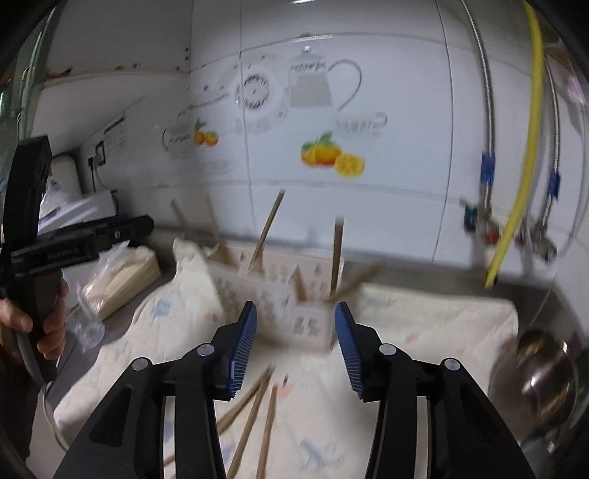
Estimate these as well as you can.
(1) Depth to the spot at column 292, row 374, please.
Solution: 297mm
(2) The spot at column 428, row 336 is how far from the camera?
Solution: 320mm
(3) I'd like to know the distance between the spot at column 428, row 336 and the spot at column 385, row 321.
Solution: 86mm
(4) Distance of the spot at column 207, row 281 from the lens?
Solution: 473mm
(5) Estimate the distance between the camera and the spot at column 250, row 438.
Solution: 206mm
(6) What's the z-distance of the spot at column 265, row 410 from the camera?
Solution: 244mm
